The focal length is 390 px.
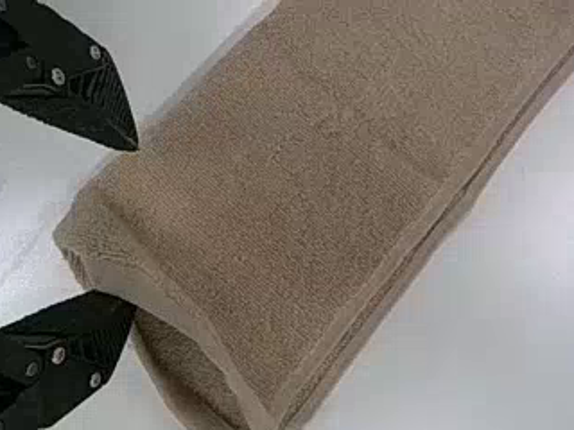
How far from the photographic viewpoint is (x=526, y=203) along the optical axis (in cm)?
27.0

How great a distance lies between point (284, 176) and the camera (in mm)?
255

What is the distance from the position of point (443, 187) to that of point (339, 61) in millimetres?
113

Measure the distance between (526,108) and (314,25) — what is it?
0.163m

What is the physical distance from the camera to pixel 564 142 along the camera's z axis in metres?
0.277

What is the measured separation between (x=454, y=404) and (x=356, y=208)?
0.136 metres

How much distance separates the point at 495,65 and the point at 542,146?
0.067m

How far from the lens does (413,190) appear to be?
26.1 centimetres

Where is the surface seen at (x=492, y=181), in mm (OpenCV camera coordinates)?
(145, -24, 277)

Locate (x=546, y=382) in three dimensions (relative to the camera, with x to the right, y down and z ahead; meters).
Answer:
(0.160, 0.104, 0.241)

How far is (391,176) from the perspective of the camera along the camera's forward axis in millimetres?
263

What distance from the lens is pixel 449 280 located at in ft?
0.864

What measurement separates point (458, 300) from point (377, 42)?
0.188 metres

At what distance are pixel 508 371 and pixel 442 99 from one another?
185 millimetres

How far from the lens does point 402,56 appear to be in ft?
0.913

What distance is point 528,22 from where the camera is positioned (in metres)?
0.286

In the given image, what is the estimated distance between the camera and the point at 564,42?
28.4 centimetres

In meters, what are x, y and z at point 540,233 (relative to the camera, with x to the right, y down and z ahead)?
(0.171, 0.013, 0.264)
